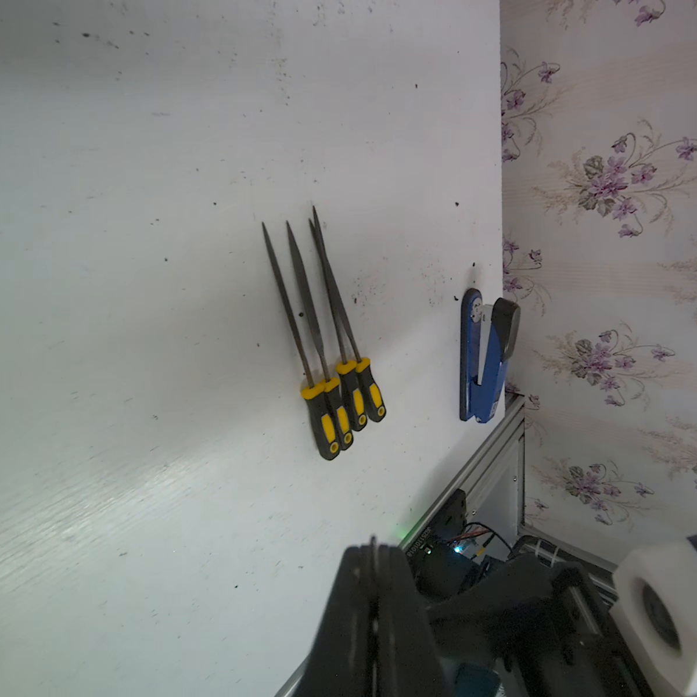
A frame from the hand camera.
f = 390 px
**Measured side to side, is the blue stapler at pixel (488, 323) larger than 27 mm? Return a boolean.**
True

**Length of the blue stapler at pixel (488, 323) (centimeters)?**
13.9 cm

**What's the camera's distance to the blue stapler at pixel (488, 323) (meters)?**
0.463 m

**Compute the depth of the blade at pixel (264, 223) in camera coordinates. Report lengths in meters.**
0.255 m

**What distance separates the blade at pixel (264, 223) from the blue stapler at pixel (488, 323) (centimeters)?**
29.6 cm

